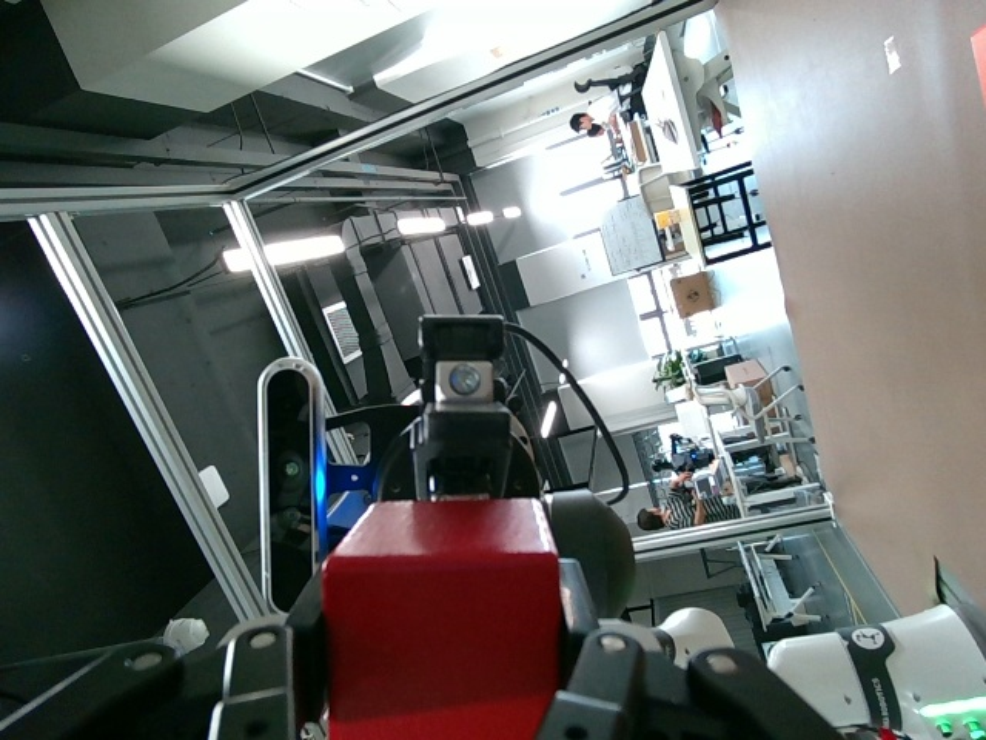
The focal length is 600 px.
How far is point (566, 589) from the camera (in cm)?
13.7
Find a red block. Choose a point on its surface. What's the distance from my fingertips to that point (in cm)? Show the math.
Where the fingertips would meet: at (457, 589), depth ≈ 16.4 cm
Red block: at (442, 605), depth ≈ 12.2 cm
Forward = object depth − fingertip depth = 12.2 − 16.4 = -4.2 cm
Right of the fingertips ≈ 0.0 cm
Down from the fingertips ≈ -1.2 cm
Straight-line distance = √(forward² + right² + down²) = √((-4.2)² + 0.0² + (-1.2)²) = 4.4 cm
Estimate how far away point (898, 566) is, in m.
0.982
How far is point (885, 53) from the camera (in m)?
0.575
